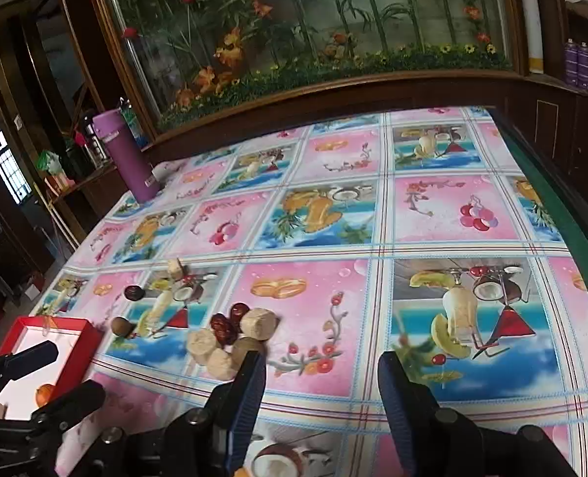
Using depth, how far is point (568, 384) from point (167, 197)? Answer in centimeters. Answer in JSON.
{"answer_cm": 63.5}
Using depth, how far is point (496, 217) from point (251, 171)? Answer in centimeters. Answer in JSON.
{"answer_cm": 38.6}
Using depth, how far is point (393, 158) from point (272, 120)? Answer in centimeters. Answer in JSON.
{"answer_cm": 96.5}
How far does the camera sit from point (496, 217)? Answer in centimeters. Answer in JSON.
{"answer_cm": 25.4}
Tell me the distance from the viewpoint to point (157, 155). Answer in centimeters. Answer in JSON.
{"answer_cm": 146.4}
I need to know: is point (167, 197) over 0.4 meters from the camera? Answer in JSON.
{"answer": true}
